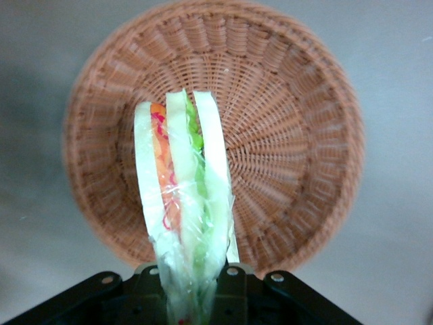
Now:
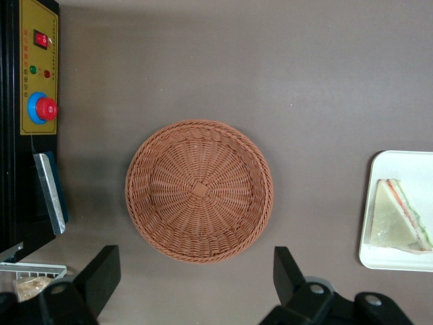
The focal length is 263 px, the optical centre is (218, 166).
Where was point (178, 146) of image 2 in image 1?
[193, 61]
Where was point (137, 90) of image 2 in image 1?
out of view
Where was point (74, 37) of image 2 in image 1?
out of view
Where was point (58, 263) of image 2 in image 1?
out of view
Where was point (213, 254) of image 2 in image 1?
hidden
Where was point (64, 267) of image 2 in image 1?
out of view
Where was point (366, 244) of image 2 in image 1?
out of view
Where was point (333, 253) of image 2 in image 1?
[393, 309]
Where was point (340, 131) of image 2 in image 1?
out of view
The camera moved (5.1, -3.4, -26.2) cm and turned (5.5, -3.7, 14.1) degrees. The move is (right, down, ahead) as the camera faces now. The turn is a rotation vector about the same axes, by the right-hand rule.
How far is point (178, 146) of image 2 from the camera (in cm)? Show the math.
Same point in image 1: (193, 61)
Lens distortion: small
With the camera's turn undone = (193, 61) rotated by (-5.5, 3.7, -14.1) degrees = (190, 96)
Shift in y = 96 - 146 = -50 px
Pixels from centre = 96 - 166 = -70 px
Depth = (focal length · move down - pixels from centre · move ahead) / shift = (263 · (-3.4) - (-70) · (-26.2)) / (-50) = (-894.2 - 1834) / (-50) = -2728.2 / (-50) = 54.6 cm
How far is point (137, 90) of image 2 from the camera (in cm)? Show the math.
Same point in image 1: out of view, so can't triangulate
Depth ≈ 54.2 cm
